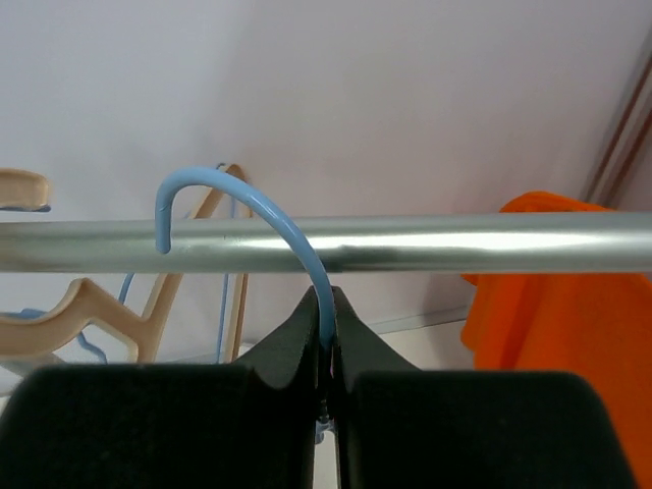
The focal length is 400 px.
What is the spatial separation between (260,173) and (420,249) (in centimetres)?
31.3

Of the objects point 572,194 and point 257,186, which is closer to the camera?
point 257,186

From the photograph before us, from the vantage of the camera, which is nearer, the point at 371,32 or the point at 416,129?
the point at 371,32

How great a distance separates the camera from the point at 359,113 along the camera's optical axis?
1.243ft

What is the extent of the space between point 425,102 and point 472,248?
0.291 m

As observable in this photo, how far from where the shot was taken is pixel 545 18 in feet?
1.105

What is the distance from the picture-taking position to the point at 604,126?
1.397ft

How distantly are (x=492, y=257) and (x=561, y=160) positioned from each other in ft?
1.319

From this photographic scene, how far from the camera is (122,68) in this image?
1.064 ft

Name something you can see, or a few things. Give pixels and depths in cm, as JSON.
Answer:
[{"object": "rail", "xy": [458, 242], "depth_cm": 12.7}]

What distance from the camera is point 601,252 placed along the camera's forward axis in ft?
0.403

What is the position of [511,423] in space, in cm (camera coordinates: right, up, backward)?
(1.4, -1.4, -3.1)

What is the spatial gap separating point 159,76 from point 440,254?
309mm

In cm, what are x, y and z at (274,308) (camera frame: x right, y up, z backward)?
(-8.5, -9.3, -60.6)

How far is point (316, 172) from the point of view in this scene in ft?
1.387

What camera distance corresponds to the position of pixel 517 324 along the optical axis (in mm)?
401

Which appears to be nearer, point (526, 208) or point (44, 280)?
point (526, 208)

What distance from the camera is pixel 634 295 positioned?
0.268 m
